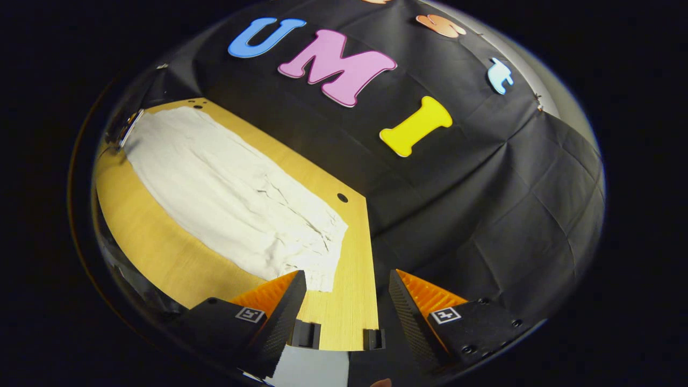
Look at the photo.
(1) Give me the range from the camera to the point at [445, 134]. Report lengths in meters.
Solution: Depth: 0.604 meters.
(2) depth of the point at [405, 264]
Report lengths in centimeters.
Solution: Roughly 85.0 centimeters from the viewpoint.
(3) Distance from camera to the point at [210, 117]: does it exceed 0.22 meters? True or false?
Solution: true
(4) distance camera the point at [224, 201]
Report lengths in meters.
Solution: It's 0.310 meters away.
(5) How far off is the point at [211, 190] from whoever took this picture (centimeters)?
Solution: About 30.3 centimeters.
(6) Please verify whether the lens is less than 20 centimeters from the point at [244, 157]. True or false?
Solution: false
